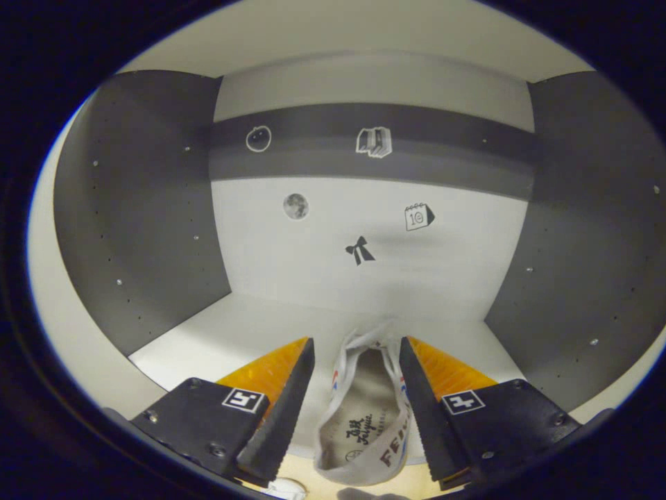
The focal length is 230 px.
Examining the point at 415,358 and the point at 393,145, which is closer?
the point at 415,358

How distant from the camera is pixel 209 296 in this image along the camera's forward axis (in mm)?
344

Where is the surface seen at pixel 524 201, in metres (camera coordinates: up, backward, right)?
(0.081, -0.221, 0.265)

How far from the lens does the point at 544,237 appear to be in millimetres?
180

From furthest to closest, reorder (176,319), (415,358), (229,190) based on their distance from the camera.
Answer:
(229,190) → (176,319) → (415,358)

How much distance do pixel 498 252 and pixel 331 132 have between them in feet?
0.99

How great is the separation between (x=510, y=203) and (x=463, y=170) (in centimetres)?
8.9

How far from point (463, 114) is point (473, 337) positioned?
36.9cm

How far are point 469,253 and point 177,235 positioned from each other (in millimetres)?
422

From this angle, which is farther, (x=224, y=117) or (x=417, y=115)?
(x=224, y=117)

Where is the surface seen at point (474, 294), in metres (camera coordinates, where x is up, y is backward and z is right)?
(-0.080, -0.300, 0.225)

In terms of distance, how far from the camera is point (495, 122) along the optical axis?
7.39 inches

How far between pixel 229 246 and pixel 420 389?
14.62 inches

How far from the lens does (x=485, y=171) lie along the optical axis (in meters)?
0.22

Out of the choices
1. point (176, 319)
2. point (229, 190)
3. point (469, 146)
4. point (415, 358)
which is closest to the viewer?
point (415, 358)

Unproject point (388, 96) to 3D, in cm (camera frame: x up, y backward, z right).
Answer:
(22.2, -21.4, 6.4)

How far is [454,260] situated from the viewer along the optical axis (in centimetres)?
28.6

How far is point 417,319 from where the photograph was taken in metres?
0.34

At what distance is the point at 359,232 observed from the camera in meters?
0.30

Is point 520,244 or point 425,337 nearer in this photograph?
point 520,244

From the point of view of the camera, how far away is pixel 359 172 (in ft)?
0.88

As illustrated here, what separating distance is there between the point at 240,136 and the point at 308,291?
305 mm

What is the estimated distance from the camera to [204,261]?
1.087 ft
